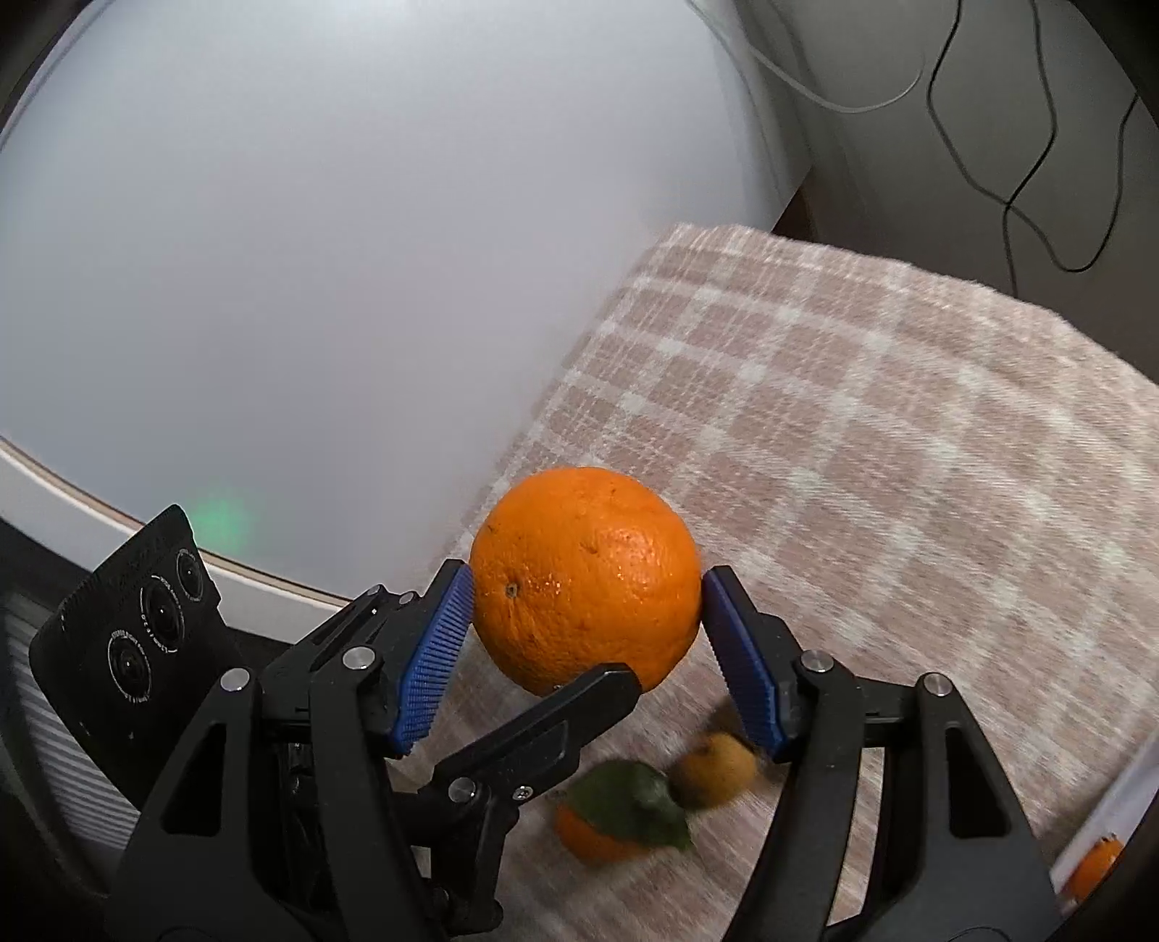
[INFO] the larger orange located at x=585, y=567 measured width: 5.9 centimetres.
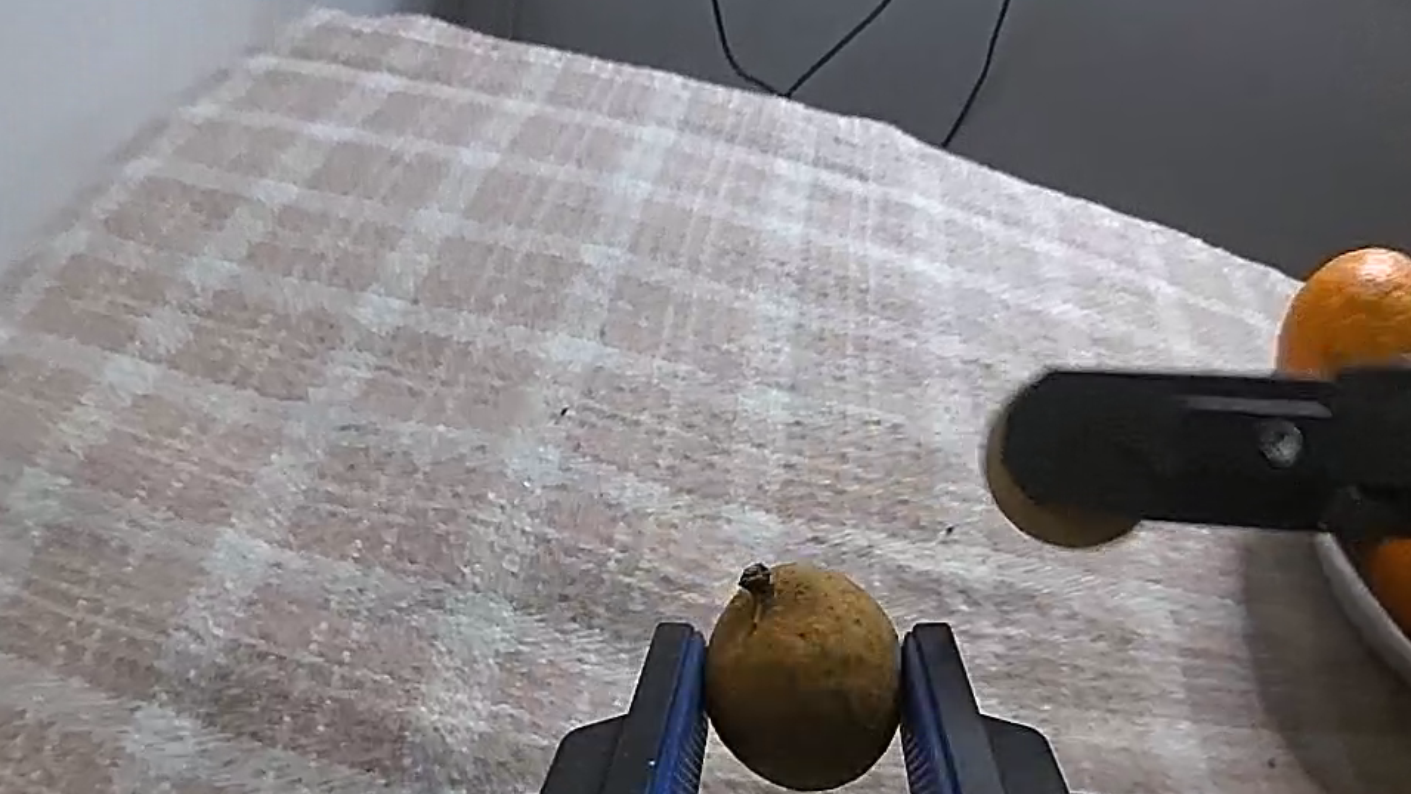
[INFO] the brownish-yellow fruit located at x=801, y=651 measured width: 2.4 centimetres.
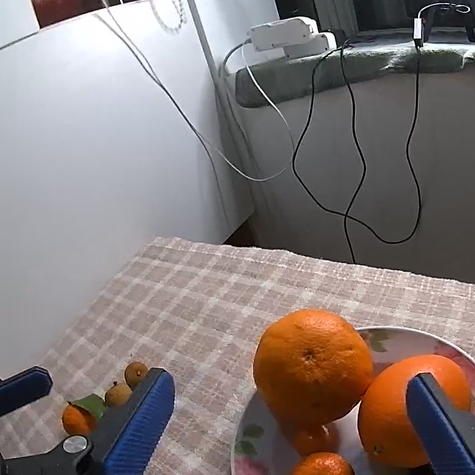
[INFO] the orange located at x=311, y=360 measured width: 7.0 centimetres.
